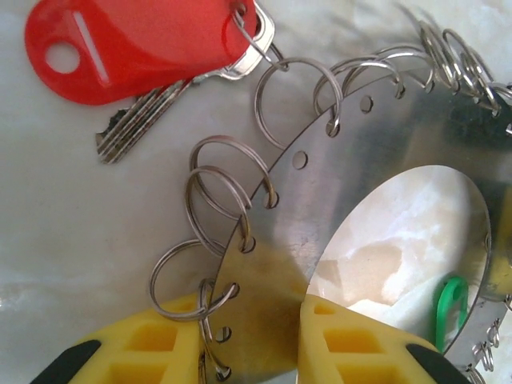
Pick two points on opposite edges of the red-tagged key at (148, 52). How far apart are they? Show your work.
Actual size ≈ 4.5 cm
Edge pixels: (26, 52), (243, 52)
Size in pixels = 243 - 26 = 217 px
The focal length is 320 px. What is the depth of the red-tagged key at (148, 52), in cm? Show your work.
Distance from the camera = focal length × actual size / size in pixels = 320 × 4.5 / 217 = 6.6 cm
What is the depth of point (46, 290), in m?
0.075
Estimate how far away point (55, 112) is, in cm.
6.6
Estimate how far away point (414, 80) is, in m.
0.081
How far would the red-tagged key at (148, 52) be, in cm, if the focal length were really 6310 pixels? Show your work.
Distance from the camera = focal length × actual size / size in pixels = 6310 × 4.5 / 217 = 130.9 cm
